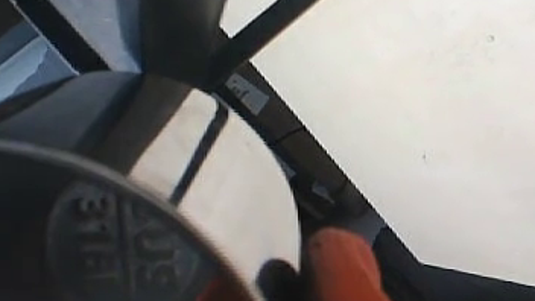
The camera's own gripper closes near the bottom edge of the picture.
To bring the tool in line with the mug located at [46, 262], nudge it left.
